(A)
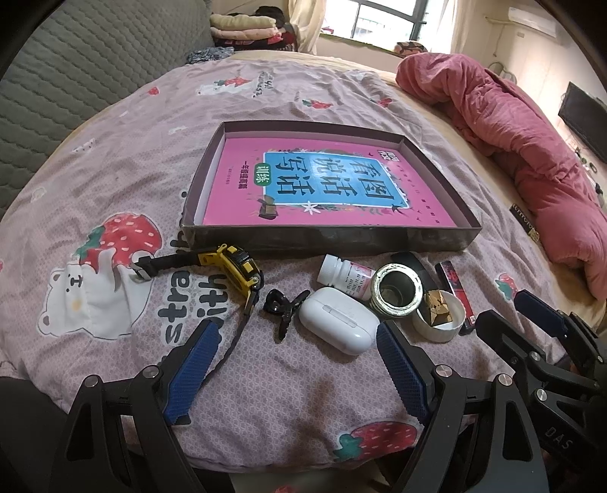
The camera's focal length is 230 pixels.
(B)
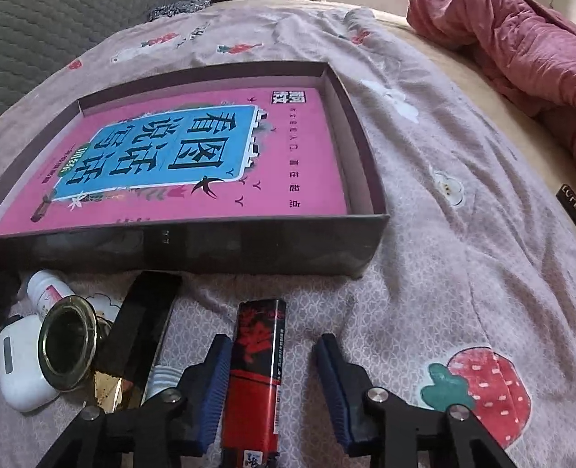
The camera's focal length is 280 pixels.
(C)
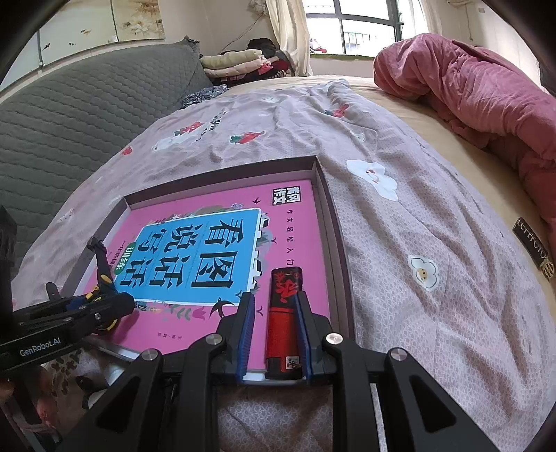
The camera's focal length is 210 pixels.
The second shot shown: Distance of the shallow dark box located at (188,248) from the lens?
114 mm
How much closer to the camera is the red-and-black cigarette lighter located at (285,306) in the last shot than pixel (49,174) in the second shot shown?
54 mm
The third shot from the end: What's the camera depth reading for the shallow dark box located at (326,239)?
190 mm
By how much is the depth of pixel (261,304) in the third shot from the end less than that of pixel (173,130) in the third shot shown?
393 mm
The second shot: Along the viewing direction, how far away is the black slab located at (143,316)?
101 mm
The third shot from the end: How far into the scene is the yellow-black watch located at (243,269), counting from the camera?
158 mm
